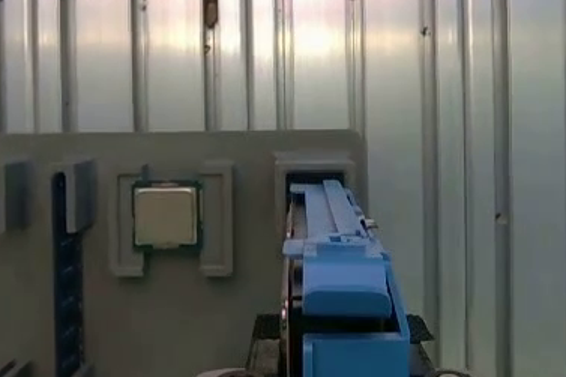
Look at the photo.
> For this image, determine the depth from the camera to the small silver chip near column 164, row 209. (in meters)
~0.309 m
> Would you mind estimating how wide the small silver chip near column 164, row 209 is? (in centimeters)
~3.3 cm
